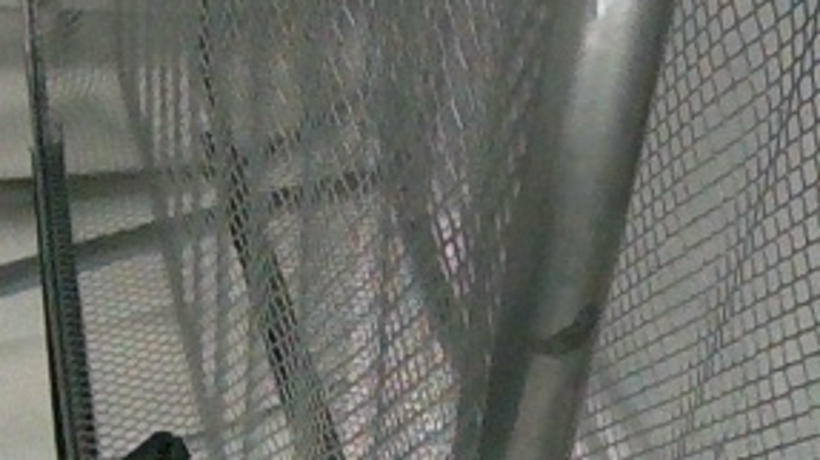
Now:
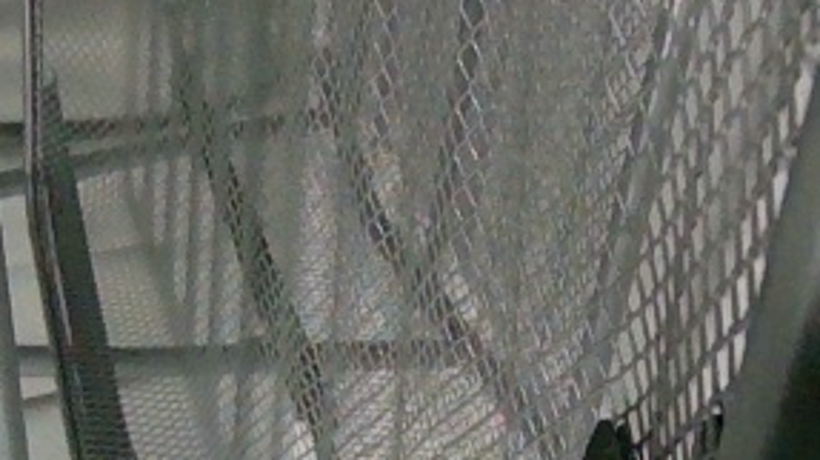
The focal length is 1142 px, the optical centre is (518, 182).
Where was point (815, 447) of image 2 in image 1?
on the gripper
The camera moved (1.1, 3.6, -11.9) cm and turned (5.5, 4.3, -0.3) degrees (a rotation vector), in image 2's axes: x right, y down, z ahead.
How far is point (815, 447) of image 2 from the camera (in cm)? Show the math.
Same point in image 1: it moves with the camera, so can't triangulate
Estimated depth ≈ 6.5 cm
